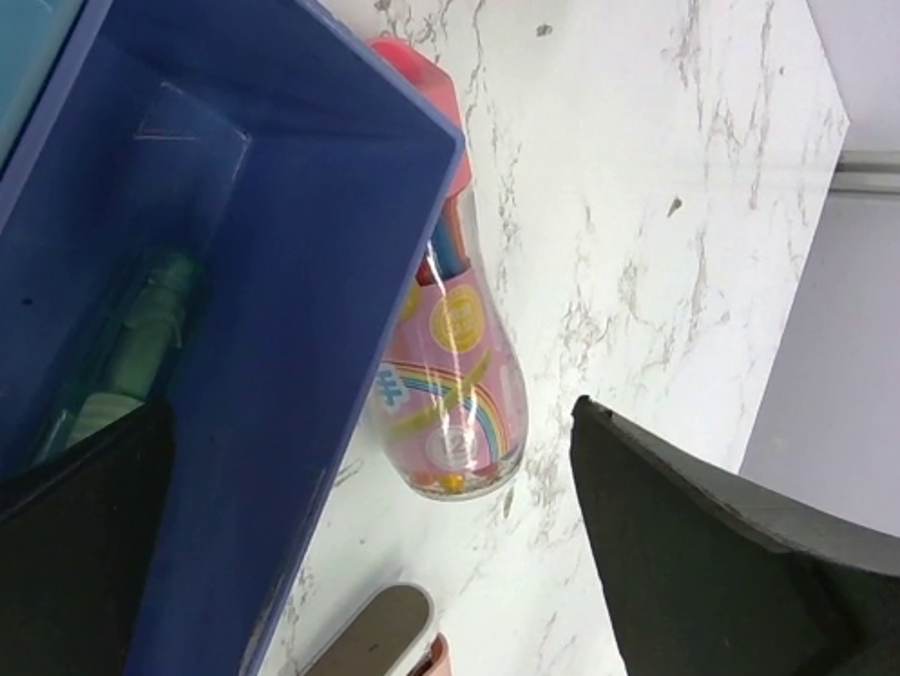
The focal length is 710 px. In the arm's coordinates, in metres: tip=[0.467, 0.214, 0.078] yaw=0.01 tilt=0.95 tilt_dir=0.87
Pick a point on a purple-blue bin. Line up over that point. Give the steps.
Purple-blue bin: pixel (325, 243)
Spot straight below the gripper: (214, 360)
Gap right in the picture ≈ 0.000 m
Gap up in the picture ≈ 0.035 m
Picture right, in the arm's axes = (cos(yaw), sin(yaw)) = (cos(0.01), sin(0.01)) = (1.000, 0.010)
Picture up, in the arm's axes = (-sin(yaw), cos(yaw)) = (-0.010, 1.000)
Move = gap right × picture right + gap up × picture up = 0.000 × (1.000, 0.010) + 0.035 × (-0.010, 1.000) = (0.000, 0.035) m
New position = tip + move = (0.467, 0.214) + (0.000, 0.035) = (0.467, 0.249) m
Length of the move = √(0.000² + 0.035²) = 0.035 m
Lined up already (within 0.02 m)? 0.035 ≥ 0.02, so no
